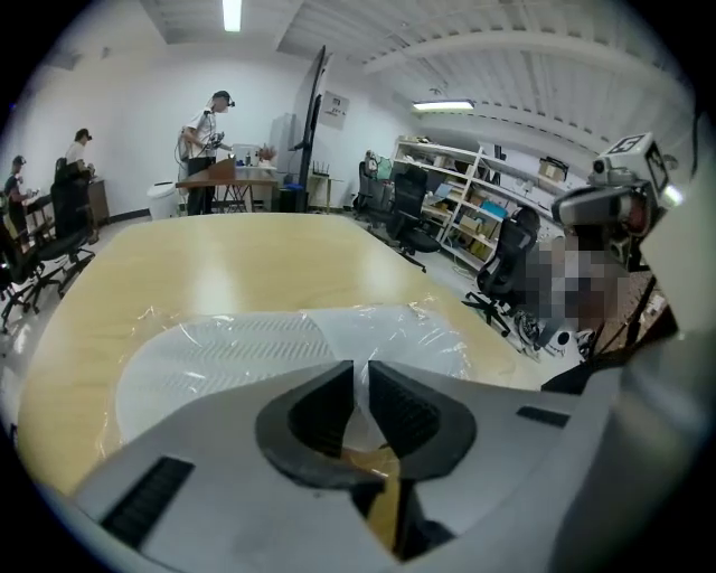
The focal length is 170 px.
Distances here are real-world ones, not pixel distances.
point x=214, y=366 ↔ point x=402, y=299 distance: 22.5 centimeters
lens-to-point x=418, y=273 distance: 31.9 centimeters
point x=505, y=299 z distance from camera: 121.8 centimeters
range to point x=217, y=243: 22.9 centimeters
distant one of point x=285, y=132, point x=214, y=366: point x=285, y=132
